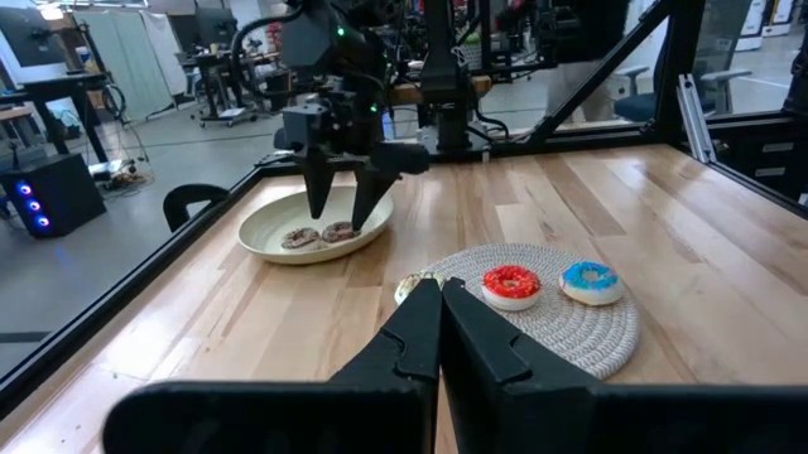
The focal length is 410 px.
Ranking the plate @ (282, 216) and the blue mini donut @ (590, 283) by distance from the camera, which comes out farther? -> The plate
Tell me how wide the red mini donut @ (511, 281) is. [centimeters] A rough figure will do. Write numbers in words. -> Five centimetres
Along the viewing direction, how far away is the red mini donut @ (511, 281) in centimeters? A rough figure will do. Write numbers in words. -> Thirty-seven centimetres
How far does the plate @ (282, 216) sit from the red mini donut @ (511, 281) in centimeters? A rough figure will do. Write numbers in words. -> Thirty-six centimetres
